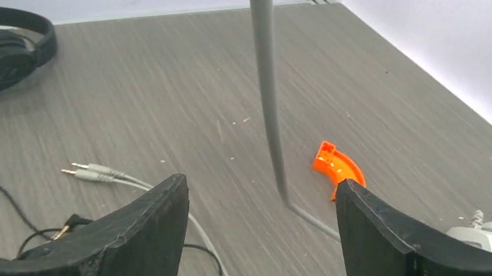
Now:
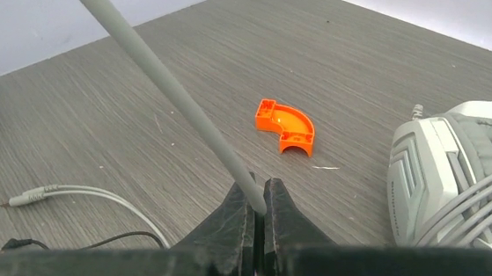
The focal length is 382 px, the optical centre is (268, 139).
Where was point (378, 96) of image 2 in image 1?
[422, 167]
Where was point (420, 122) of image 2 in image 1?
[487, 236]
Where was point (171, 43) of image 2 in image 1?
[238, 44]
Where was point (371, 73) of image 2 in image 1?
[419, 141]
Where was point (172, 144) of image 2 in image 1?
[232, 158]
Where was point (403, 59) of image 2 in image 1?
[449, 136]
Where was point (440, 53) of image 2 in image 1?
[481, 140]
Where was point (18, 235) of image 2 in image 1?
[79, 211]
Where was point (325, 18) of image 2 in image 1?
[384, 66]
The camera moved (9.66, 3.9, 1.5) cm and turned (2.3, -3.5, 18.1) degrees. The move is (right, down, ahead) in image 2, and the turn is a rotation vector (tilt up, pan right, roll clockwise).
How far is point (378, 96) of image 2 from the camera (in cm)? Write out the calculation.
Match in image 1: (422, 167)
Lens distortion: small
Corrected for the turn = (422, 167) rotated by (-2.3, 3.5, -18.1) degrees = (453, 129)
Disparity in x = 453 - 378 = 75 px
Pixels from centre = 453 - 268 = 185 px
Depth = (focal length · move right - pixels from centre · move ahead) / disparity = (382 · 9.66 - 185 · 1.5) / 75 = (3690.12 - 277.5) / 75 = 3412.62 / 75 = 45.5 cm
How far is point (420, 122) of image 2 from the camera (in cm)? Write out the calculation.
Match in image 1: (487, 236)
Lens distortion: small
Corrected for the turn = (487, 236) rotated by (-2.3, 3.5, -18.1) degrees = (544, 176)
Disparity in x = 544 - 420 = 124 px
Pixels from centre = 544 - 268 = 276 px
Depth = (focal length · move right - pixels from centre · move ahead) / disparity = (382 · 9.66 - 276 · 1.5) / 124 = (3690.12 - 414) / 124 = 3276.12 / 124 = 26.4 cm
